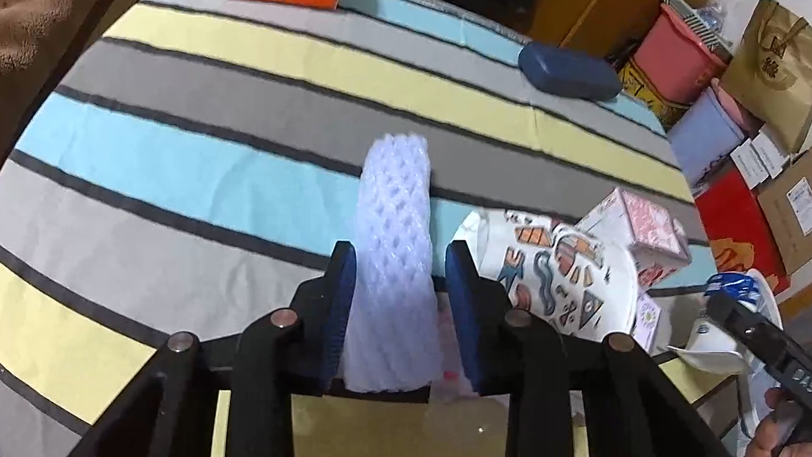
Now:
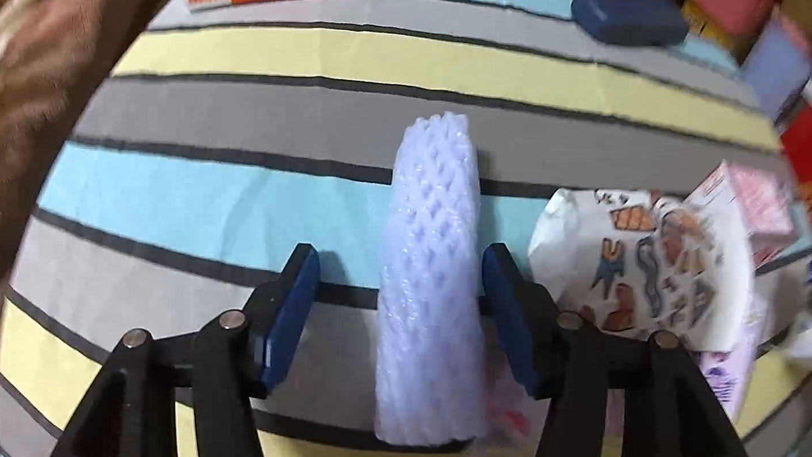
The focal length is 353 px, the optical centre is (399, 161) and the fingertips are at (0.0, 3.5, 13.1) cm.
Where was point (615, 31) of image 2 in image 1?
[554, 82]
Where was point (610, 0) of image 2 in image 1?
[553, 55]
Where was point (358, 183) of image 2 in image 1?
[331, 173]
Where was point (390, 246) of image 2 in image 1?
[361, 230]
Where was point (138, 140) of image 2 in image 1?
[130, 104]
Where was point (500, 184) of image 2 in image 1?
[442, 190]
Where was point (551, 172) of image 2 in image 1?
[484, 188]
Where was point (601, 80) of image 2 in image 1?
[534, 122]
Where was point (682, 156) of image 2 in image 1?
[594, 190]
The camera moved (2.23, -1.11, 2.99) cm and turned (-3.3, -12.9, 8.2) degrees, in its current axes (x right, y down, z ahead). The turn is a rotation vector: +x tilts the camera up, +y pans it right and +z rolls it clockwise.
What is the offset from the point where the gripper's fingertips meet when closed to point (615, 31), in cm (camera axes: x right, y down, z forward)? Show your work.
In image 1: (554, 82)
Lens distortion: too large to triangulate
Depth ≈ 21.0 cm
Right of the camera ≈ 15.9 cm
Down from the camera ≈ -9.5 cm
From the fingertips = (right, down, depth) - fingertips = (15.9, -9.5, 21.0) - (0.0, 3.5, 13.1) = (15.9, -13.0, 7.9) cm
Between the fingers? no
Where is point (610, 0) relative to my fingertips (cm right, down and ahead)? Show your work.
In image 1: (553, 55)
Lens distortion: too large to triangulate
Depth ≈ 21.3 cm
Right of the camera ≈ 16.1 cm
Down from the camera ≈ -12.3 cm
From the fingertips = (right, down, depth) - fingertips = (16.1, -12.3, 21.3) - (0.0, 3.5, 13.1) = (16.1, -15.8, 8.2) cm
Between the fingers? no
